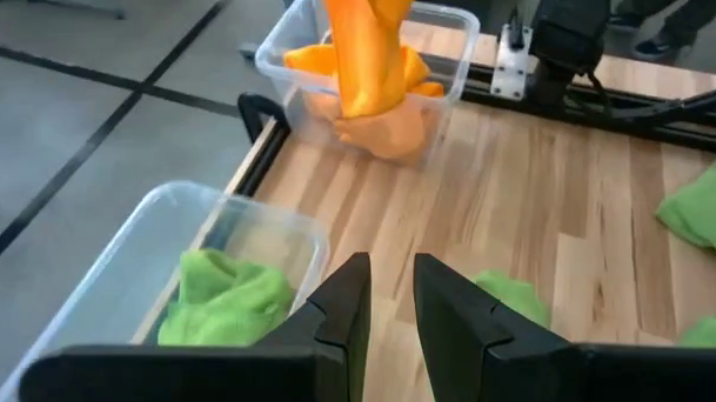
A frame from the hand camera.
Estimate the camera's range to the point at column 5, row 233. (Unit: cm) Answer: About 155.6cm
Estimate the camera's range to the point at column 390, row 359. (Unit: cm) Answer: About 41.5cm
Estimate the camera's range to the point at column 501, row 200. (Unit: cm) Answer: About 51.9cm
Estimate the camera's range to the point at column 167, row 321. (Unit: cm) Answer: About 37.7cm
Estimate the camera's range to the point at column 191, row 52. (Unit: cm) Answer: About 214.5cm
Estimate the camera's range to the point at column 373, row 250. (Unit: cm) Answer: About 48.7cm
